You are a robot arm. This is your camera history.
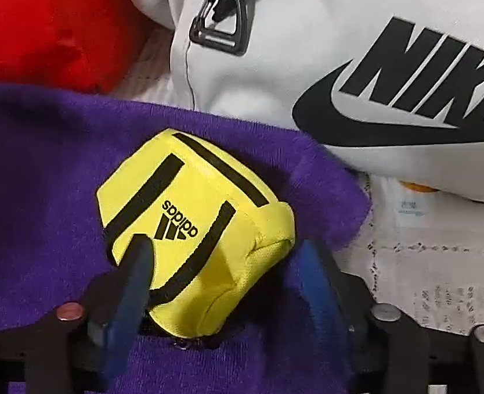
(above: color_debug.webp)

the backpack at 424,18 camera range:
0.12 meters
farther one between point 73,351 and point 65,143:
point 65,143
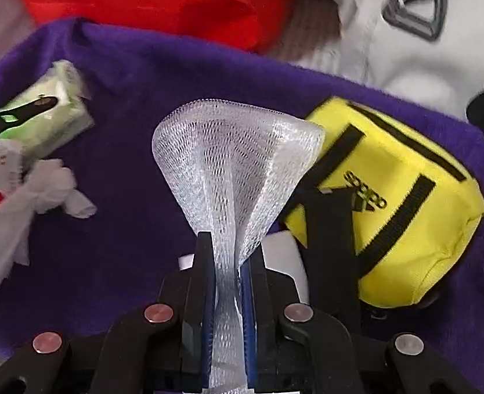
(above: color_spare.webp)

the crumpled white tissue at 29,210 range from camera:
0.18 meters
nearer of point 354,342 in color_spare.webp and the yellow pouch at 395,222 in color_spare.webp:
point 354,342 in color_spare.webp
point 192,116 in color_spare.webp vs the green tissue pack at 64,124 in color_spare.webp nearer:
point 192,116 in color_spare.webp
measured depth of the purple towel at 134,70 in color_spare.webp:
0.23 meters
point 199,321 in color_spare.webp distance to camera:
0.08 meters
